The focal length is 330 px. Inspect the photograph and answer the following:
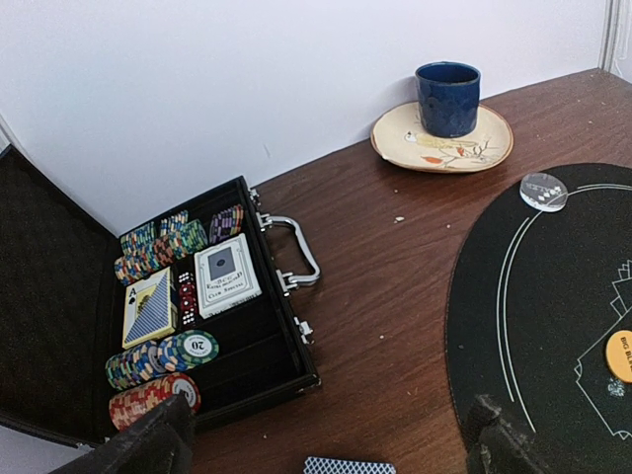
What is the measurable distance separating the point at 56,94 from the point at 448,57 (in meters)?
0.56

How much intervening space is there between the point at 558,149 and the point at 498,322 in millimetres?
306

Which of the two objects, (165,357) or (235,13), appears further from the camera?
(235,13)

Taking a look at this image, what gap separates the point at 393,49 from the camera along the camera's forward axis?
1.357 feet

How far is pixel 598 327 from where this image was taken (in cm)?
22.1

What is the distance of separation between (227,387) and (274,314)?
0.08 meters

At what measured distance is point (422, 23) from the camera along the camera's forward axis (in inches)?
15.59

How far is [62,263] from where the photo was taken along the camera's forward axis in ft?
0.97

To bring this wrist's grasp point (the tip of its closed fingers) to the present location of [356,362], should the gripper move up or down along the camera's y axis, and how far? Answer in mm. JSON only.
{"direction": "down", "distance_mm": 44}

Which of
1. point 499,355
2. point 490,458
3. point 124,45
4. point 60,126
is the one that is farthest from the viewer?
point 60,126

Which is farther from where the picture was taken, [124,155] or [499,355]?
[124,155]

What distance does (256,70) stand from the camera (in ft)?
1.22

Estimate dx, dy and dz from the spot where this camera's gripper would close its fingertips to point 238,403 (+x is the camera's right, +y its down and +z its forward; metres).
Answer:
(-0.068, 0.068, 0.141)

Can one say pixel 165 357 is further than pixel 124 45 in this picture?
No

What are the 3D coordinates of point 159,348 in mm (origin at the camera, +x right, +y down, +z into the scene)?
(-152, 92, 271)

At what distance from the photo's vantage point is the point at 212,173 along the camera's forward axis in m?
0.44

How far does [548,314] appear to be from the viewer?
9.66 inches

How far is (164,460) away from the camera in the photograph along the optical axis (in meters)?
0.08

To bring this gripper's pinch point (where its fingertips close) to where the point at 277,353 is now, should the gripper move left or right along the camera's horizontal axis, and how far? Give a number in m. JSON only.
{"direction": "left", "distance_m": 0.042}

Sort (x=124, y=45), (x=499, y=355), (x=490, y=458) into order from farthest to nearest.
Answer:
1. (x=124, y=45)
2. (x=499, y=355)
3. (x=490, y=458)

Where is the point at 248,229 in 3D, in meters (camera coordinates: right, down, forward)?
(-0.086, -0.020, 0.365)

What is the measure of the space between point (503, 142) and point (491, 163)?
0.173 ft

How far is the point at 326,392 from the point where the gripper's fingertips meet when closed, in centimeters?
17.4

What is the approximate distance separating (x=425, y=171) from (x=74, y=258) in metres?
0.44

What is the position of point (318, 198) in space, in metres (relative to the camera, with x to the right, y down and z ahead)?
(-0.008, -0.061, 0.417)

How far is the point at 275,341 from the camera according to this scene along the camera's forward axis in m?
0.28

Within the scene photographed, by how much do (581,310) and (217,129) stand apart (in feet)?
1.52
